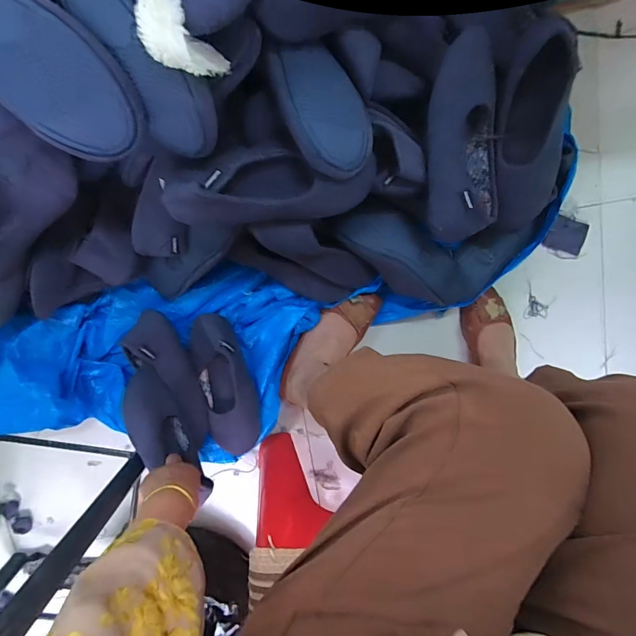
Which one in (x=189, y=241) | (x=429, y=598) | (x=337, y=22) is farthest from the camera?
(x=189, y=241)

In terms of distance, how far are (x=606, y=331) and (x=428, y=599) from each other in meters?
0.708

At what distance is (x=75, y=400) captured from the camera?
0.642 m

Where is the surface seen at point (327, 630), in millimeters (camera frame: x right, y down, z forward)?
(7, 222, 262)

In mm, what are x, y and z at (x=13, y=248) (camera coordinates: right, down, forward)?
(-398, -91, 482)

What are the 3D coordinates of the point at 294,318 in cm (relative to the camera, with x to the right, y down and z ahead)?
(-3.9, 0.1, 61.6)

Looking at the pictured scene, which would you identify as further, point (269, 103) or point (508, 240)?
point (508, 240)

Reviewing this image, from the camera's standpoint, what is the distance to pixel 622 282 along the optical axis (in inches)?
27.73

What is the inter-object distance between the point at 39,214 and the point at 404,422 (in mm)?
493

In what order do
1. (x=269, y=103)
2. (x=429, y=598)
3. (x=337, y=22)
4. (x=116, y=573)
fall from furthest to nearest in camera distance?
(x=269, y=103) → (x=337, y=22) → (x=116, y=573) → (x=429, y=598)

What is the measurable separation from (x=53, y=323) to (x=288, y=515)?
0.497m

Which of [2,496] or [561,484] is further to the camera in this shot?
[2,496]

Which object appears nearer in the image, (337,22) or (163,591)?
(163,591)

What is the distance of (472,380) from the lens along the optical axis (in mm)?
292

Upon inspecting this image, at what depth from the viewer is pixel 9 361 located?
0.585 metres

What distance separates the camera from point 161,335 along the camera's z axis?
23.73 inches

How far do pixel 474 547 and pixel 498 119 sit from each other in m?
0.520

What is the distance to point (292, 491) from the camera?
574 mm

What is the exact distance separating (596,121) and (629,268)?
0.906ft

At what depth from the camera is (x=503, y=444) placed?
26.6 centimetres

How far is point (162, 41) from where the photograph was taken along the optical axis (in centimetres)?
31.3

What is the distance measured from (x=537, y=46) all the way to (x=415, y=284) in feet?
1.111

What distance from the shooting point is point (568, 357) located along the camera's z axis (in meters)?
0.727
